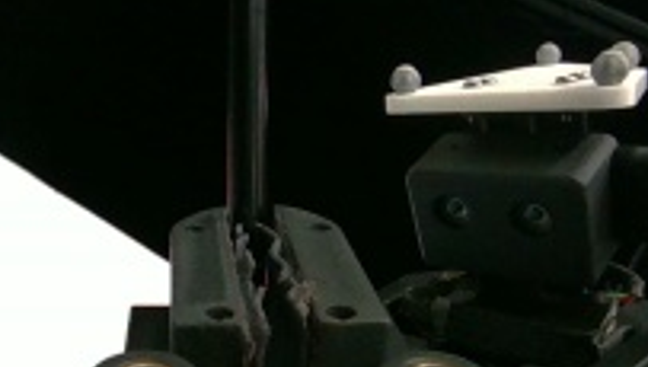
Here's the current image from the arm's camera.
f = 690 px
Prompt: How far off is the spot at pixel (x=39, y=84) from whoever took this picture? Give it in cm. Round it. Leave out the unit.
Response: 134

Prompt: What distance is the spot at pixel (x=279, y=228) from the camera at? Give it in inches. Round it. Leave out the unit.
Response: 4

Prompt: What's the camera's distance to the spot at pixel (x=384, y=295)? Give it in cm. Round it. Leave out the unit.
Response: 20

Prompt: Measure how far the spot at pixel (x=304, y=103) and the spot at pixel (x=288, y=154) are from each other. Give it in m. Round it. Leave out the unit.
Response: 0.09

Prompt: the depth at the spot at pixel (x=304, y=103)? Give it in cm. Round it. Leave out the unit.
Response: 119

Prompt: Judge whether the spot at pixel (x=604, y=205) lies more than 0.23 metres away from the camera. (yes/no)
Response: no

